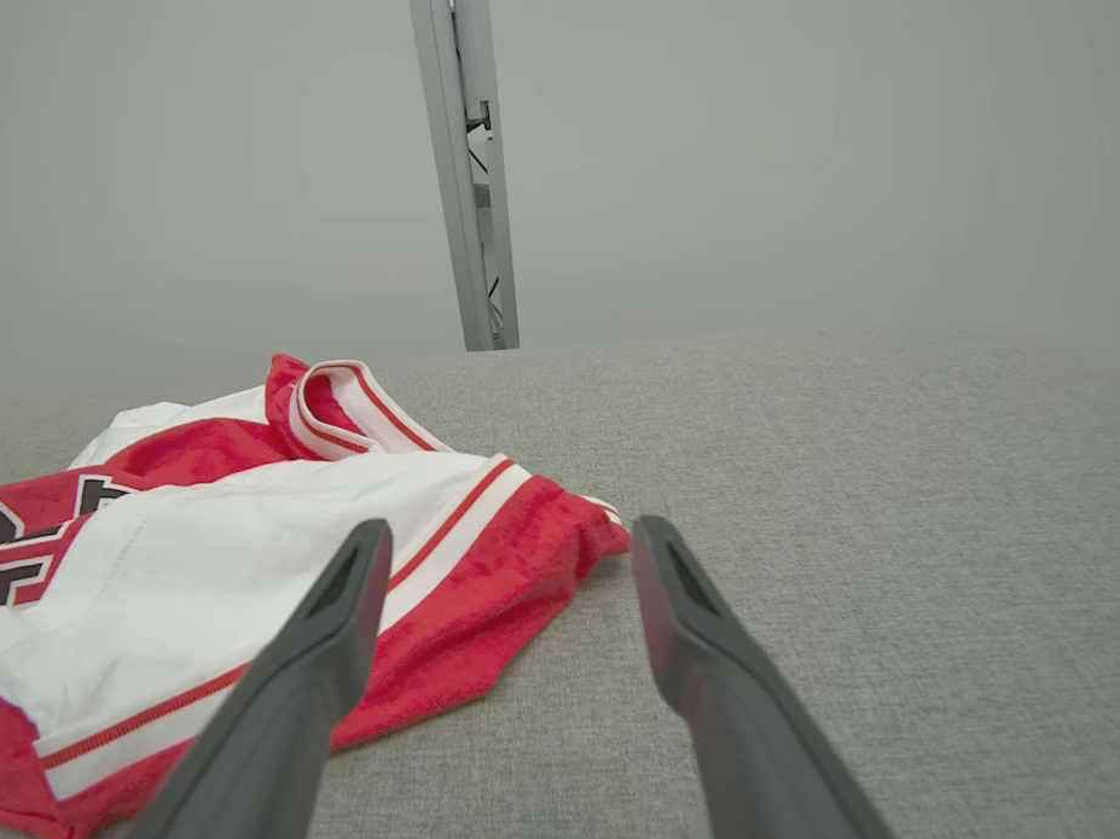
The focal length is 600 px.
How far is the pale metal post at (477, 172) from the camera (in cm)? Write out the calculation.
Physical span ≈ 6.6 cm
Opposite edges: (438, 177), (502, 169)
Span in pixels = √((502 − 438)² + (177 − 169)²) = 64 px
Depth = focal length × physical span / span in pixels = 600 × 6.6 / 64 = 61.9 cm
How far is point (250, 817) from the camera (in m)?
0.061
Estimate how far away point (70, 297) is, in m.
0.671
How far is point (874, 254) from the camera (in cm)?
60.7
